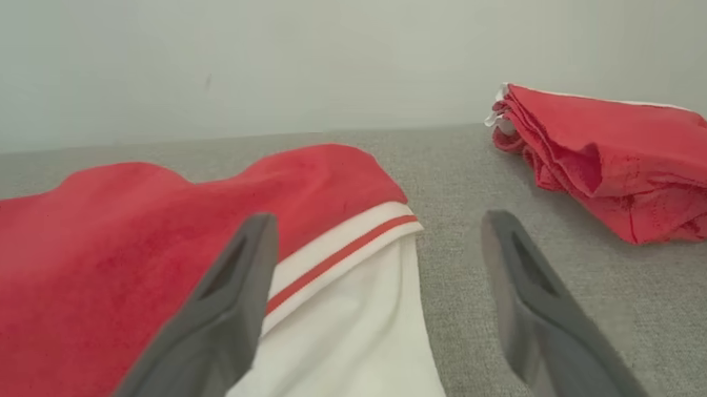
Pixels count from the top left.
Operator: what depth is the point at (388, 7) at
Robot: 51.3 cm
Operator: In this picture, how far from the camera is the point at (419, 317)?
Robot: 20.1 cm
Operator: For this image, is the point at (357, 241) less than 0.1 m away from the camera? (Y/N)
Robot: N
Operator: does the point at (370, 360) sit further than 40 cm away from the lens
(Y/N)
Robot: N
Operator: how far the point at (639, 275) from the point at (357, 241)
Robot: 14.4 cm
